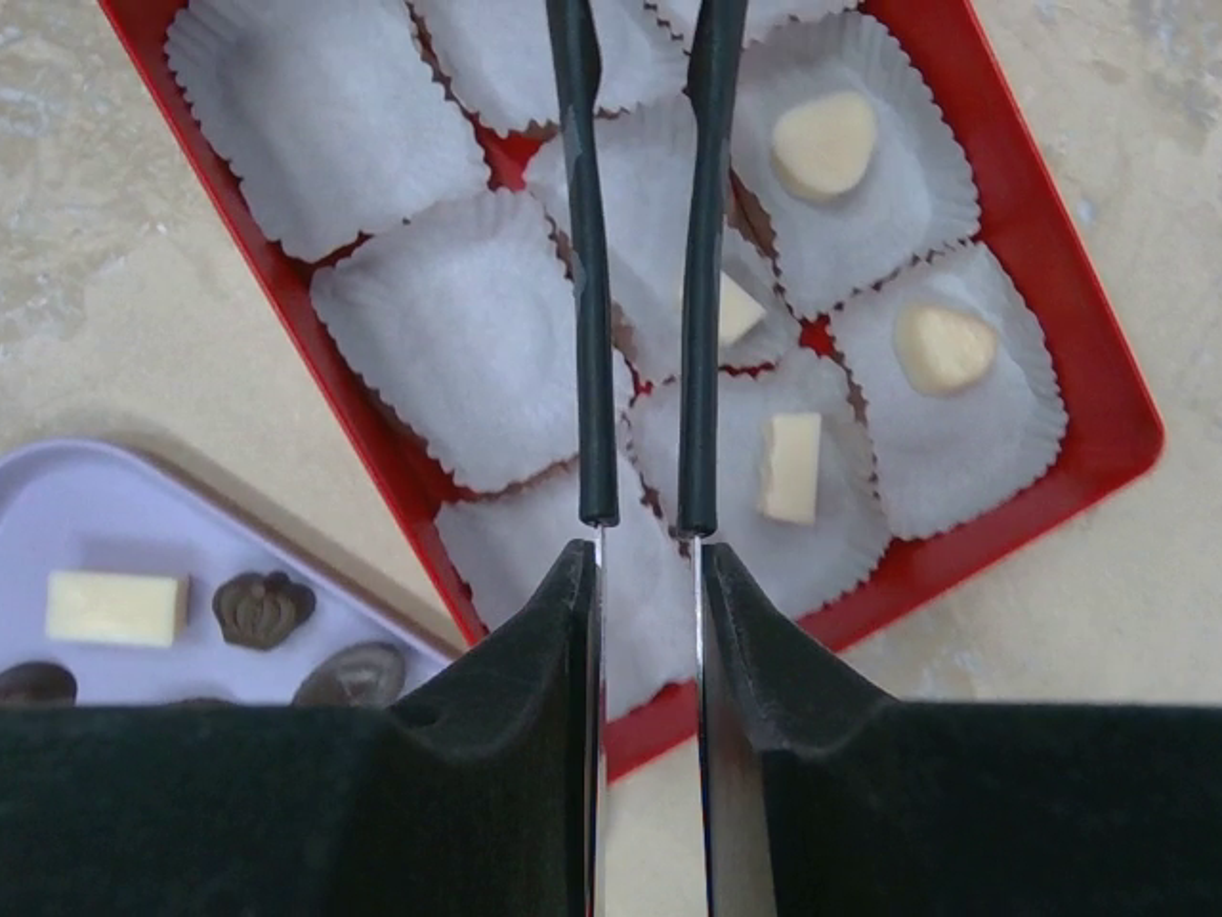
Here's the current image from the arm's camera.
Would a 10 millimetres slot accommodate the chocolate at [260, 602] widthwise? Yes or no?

No.

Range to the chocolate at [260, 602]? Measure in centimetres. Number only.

25.1

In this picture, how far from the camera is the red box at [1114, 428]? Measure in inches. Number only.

9.9

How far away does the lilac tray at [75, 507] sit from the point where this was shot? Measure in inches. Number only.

10.1

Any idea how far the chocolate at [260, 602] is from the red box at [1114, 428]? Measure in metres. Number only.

0.265

